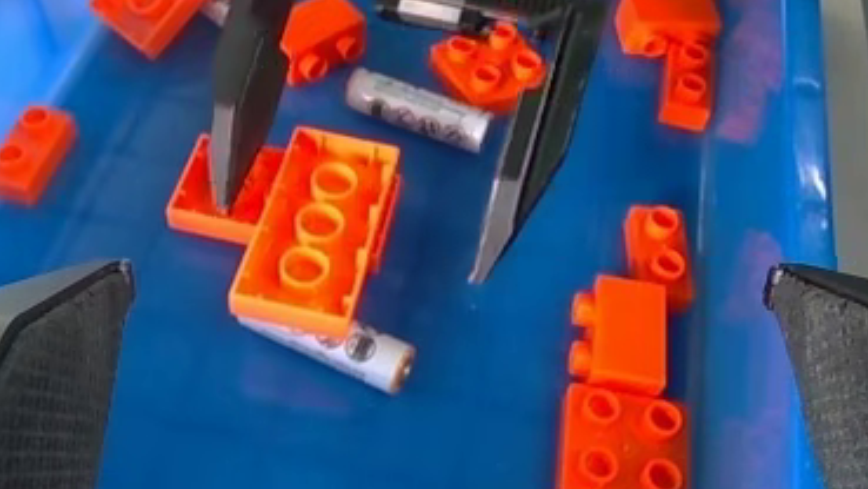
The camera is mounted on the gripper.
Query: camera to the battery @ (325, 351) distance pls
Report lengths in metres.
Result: 0.231 metres
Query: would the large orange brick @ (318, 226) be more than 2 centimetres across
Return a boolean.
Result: True
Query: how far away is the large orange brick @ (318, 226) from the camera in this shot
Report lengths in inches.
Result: 9.5 inches
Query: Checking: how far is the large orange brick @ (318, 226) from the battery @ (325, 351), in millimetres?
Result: 33 millimetres
